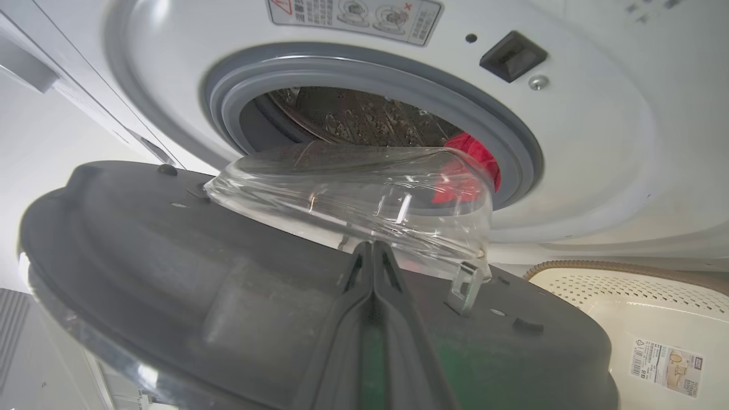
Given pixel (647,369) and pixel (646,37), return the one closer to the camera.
Pixel (646,37)
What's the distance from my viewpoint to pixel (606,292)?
388 millimetres
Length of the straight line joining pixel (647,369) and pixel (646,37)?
488 millimetres
